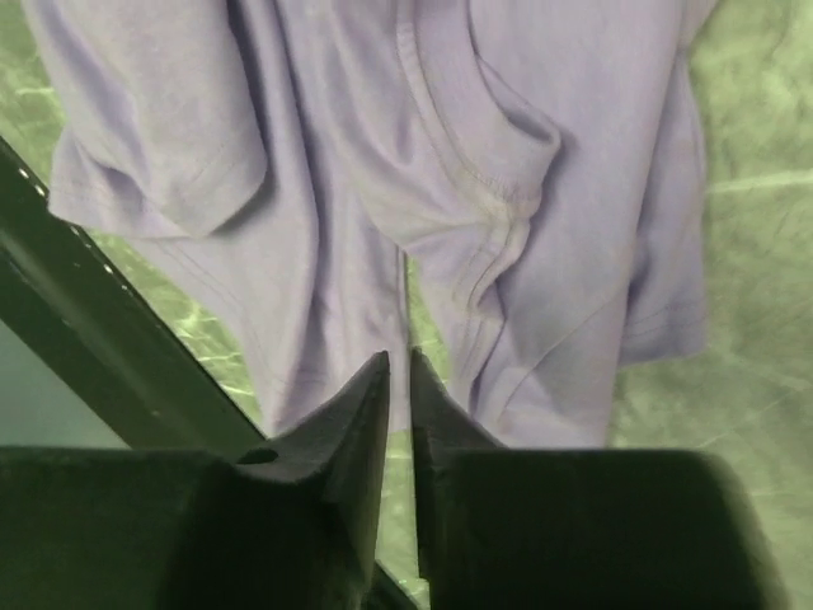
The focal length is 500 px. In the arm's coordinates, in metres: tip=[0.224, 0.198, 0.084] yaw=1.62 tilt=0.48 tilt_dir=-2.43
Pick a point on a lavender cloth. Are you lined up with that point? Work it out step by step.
Lavender cloth: at (277, 146)
Going straight down, the gripper lands at: (447, 285)
Gap right in the image ≈ -0.070 m
Gap up in the image ≈ 0.048 m
Image right, in the arm's axes = (cos(yaw), sin(yaw)) = (cos(1.62), sin(1.62)) = (-0.049, 0.999)
Image up, in the arm's axes = (-sin(yaw), cos(yaw)) = (-0.999, -0.049)
Move = gap right * image right + gap up * image up = -0.070 * (-0.049, 0.999) + 0.048 * (-0.999, -0.049) = (-0.045, -0.072) m
Goal = tip + move = (0.224, 0.198) + (-0.045, -0.072) = (0.179, 0.126) m
Distance to move = sqrt((-0.045)^2 + (-0.072)^2) = 0.085 m
Lined up (within 0.02 m)? 0.085 >= 0.02, so no
